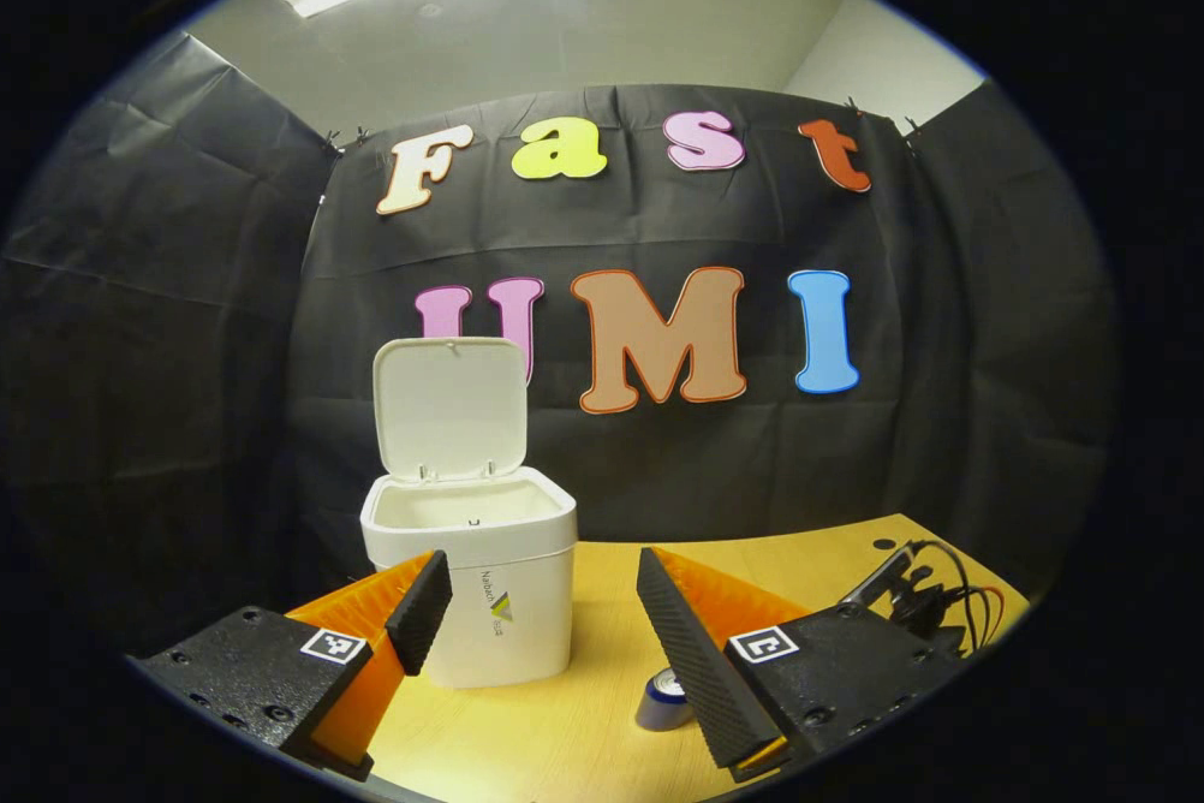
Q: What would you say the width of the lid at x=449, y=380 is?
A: 18.2 centimeters
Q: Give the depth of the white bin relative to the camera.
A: 43.4 centimeters
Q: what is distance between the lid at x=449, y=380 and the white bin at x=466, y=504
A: 17.4 centimeters
